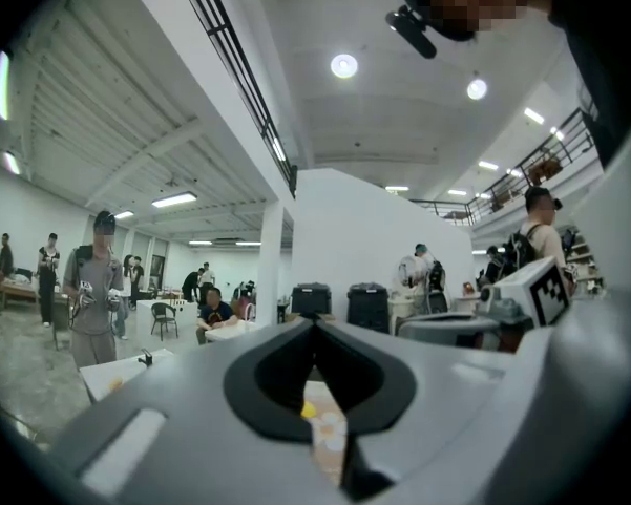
**Question:** When you look at this photo, can you tell me which of the two, the spot at (176, 256) or the spot at (272, 246), is positioned farther away from the camera that took it?
**Answer:** the spot at (176, 256)

**Question:** does the spot at (372, 105) sit further than 2.4 metres away from the lens
Yes or no?
**Answer:** yes

**Question:** The spot at (285, 279) from the spot at (176, 256), distance?
**Answer:** around 4.08 metres

**Question:** Given the spot at (183, 332) and the spot at (285, 279), return the one closer to the camera.
**Answer:** the spot at (183, 332)

